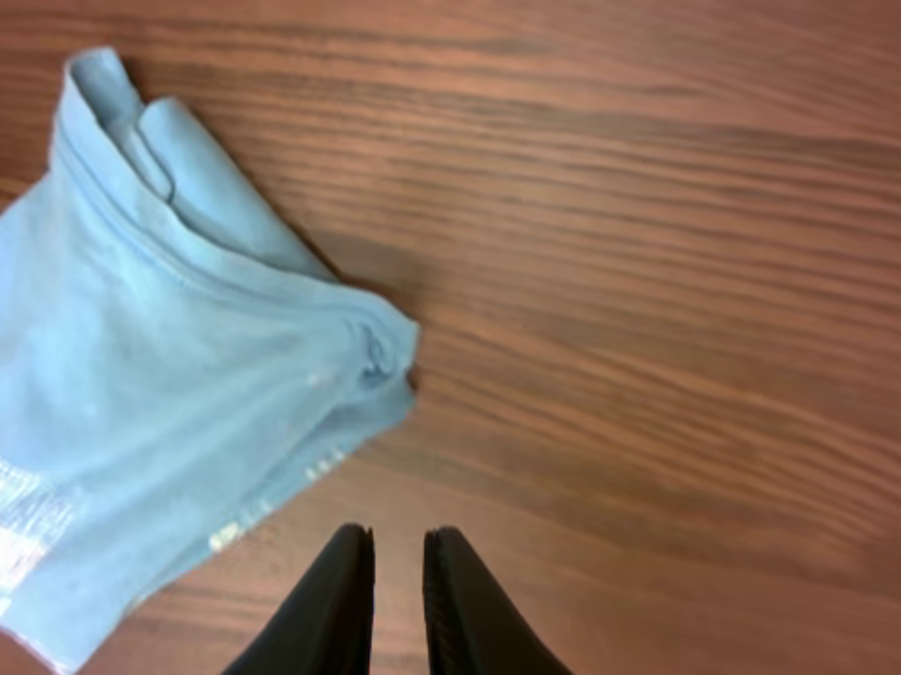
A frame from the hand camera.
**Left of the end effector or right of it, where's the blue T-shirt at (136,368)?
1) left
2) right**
1) left

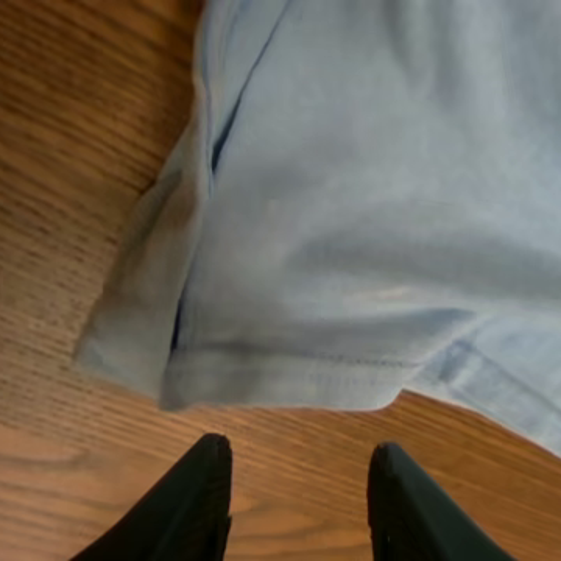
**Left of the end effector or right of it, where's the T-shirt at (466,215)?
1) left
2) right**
2) right

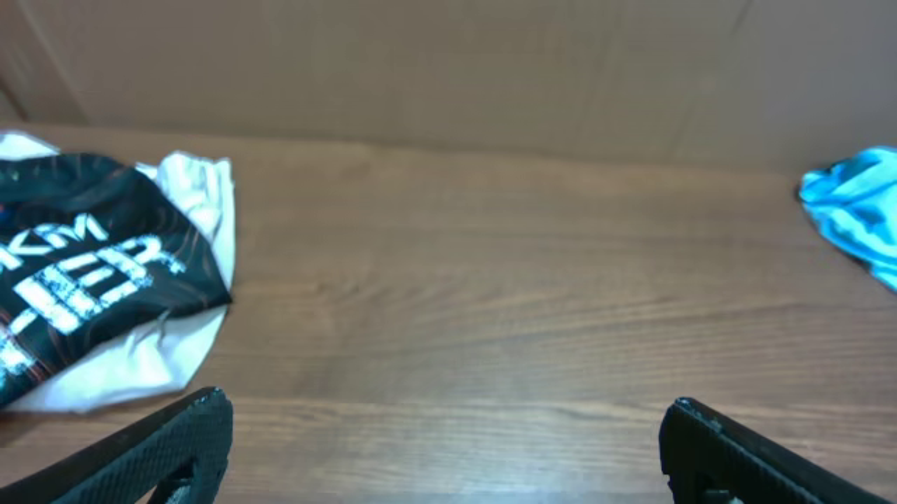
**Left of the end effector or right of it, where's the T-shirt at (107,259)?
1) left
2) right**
1) left

